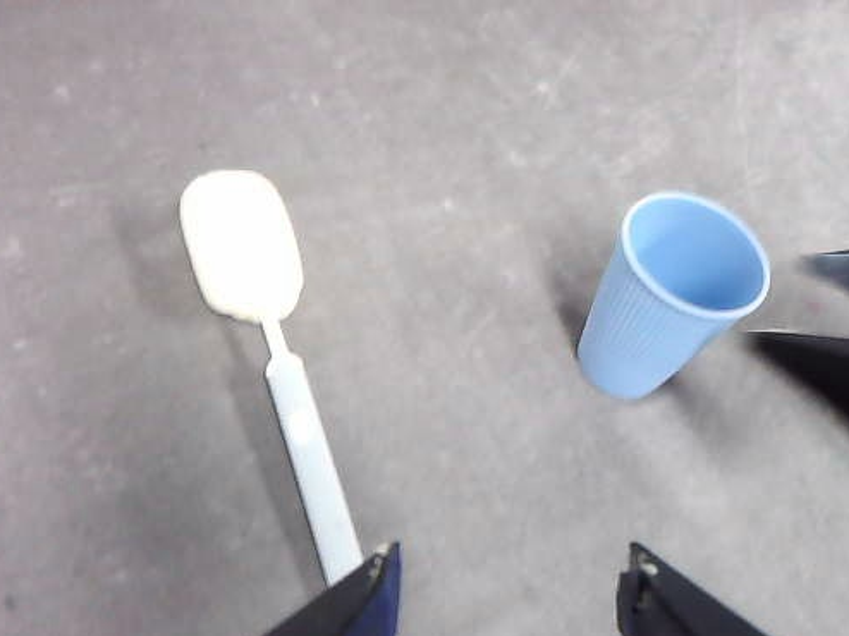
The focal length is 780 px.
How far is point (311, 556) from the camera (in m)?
0.39
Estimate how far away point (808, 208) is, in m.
0.64
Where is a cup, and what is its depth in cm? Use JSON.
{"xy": [684, 274], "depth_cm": 45.5}
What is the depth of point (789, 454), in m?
0.50
